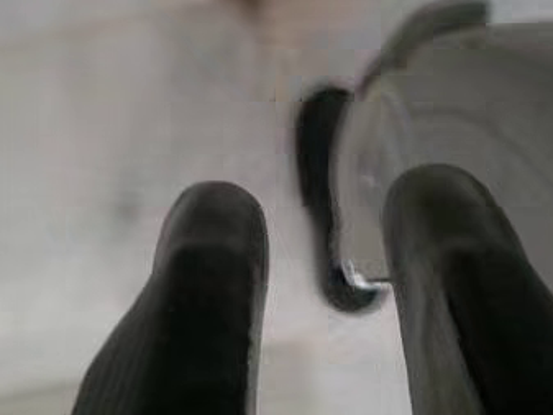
**Question:** Pick the farther one: the point at (137, 145) or the point at (468, 355).
**Answer:** the point at (137, 145)

**Question:** Measure the straight-line distance from the point at (315, 15) to the point at (291, 225).
**Answer:** 7.4 in

**Question:** how far away is the point at (291, 225) from the camera in this shot
**Answer:** 23.6 in

**Question:** I want to know how far the point at (281, 30) is from the camera.
**Answer:** 22.2 in

**Question:** What's the range from the camera to the point at (315, 15)?
**Answer:** 22.1 in

**Question:** how about the point at (137, 127), is it farther than 10 in from the camera
Reply YES or NO.
**Answer:** YES

